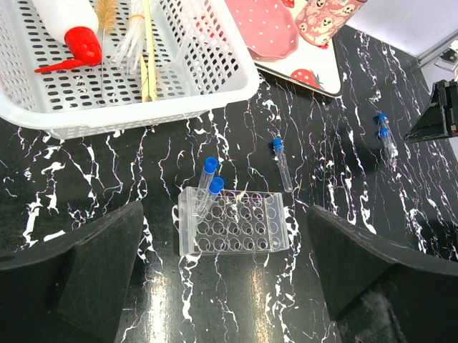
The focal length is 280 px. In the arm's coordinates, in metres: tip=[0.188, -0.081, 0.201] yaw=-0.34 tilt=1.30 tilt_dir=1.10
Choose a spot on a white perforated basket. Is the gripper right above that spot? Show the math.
White perforated basket: pixel (215, 75)
Going straight down, the gripper lands at: (153, 253)
Offset right in the image ≈ 0.044 m
Offset up in the image ≈ 0.228 m
Image right, in the arm's axes = (cos(yaw), sin(yaw)) = (cos(-0.34), sin(-0.34)) = (0.943, -0.333)
Image up, in the arm's axes = (-sin(yaw), cos(yaw)) = (0.333, 0.943)
Move = offset right × image right + offset up × image up = 0.044 × (0.943, -0.333) + 0.228 × (0.333, 0.943) = (0.117, 0.200) m
New position = tip + move = (0.188, -0.081) + (0.117, 0.200) = (0.305, 0.119) m
Distance to move = √(0.117² + 0.200²) = 0.232 m
Lined up (within 0.02 m)? 0.232 ≥ 0.02, so no
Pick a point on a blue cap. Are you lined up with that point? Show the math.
Blue cap: pixel (217, 185)
Going straight down, the gripper lands at: (153, 253)
Offset right in the image ≈ 0.039 m
Offset up in the image ≈ 0.060 m
Image right, in the arm's axes = (cos(yaw), sin(yaw)) = (cos(-0.34), sin(-0.34)) = (0.943, -0.333)
Image up, in the arm's axes = (-sin(yaw), cos(yaw)) = (0.333, 0.943)
Move = offset right × image right + offset up × image up = 0.039 × (0.943, -0.333) + 0.060 × (0.333, 0.943) = (0.057, 0.044) m
New position = tip + move = (0.188, -0.081) + (0.057, 0.044) = (0.245, -0.037) m
Distance to move = √(0.057² + 0.044²) = 0.072 m
Lined up (within 0.02 m)? 0.072 ≥ 0.02, so no
